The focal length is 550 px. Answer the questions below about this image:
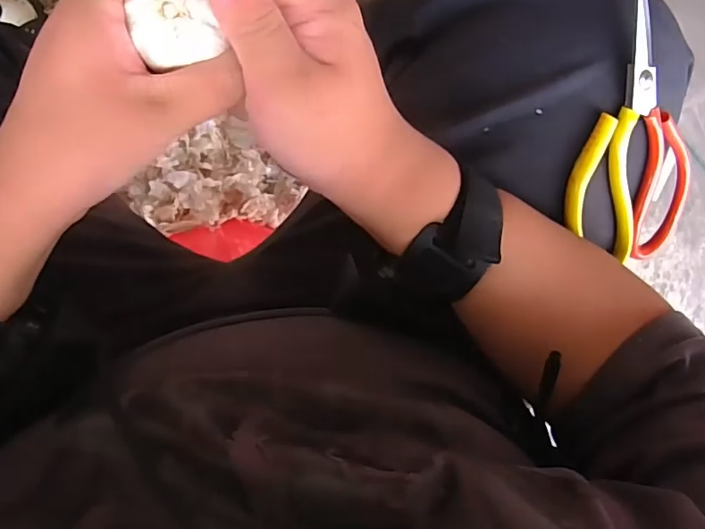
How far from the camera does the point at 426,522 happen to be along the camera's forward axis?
0.544ft

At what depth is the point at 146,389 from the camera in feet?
0.719

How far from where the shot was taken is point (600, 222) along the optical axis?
31.1cm

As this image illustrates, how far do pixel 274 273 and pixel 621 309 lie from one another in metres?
0.204

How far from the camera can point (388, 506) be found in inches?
6.54

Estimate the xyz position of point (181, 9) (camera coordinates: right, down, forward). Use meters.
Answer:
(-0.060, -0.097, 0.182)

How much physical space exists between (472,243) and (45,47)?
194 mm

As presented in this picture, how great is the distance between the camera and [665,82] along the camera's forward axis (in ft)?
0.912

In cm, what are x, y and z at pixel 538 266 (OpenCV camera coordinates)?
(8.9, -0.1, 25.5)

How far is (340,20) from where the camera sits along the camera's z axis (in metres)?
0.204

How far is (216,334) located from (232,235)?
1.397ft

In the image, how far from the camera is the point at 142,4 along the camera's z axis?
0.594ft

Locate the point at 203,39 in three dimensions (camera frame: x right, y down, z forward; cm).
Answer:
(-5.5, -8.9, 19.6)

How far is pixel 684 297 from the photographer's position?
1.028 meters

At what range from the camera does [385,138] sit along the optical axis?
225 millimetres
